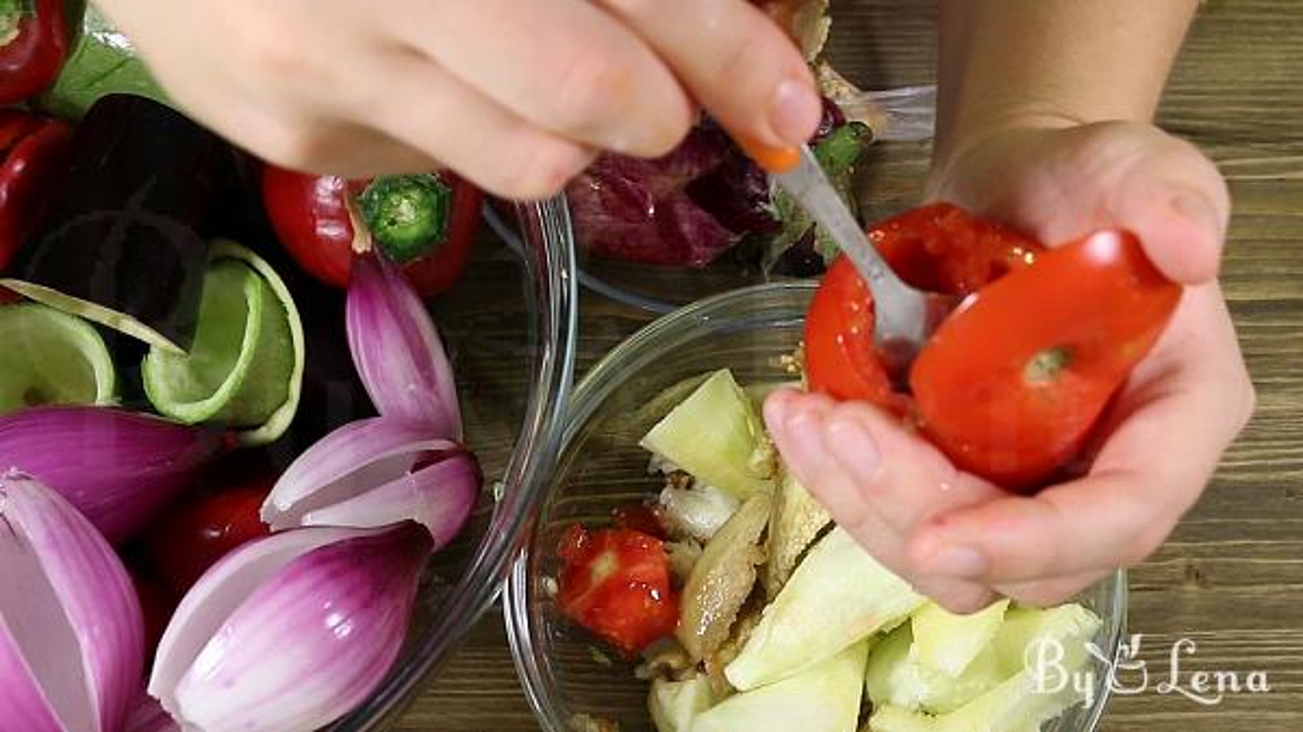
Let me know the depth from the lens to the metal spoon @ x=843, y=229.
Around 0.478 m.

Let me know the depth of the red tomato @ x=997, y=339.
Around 0.475 m.

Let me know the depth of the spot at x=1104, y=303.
Around 0.469 m.

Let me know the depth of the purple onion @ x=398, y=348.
Around 0.619 m.

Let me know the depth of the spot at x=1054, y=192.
Around 0.527 m.

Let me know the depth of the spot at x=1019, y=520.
Around 0.478 m.

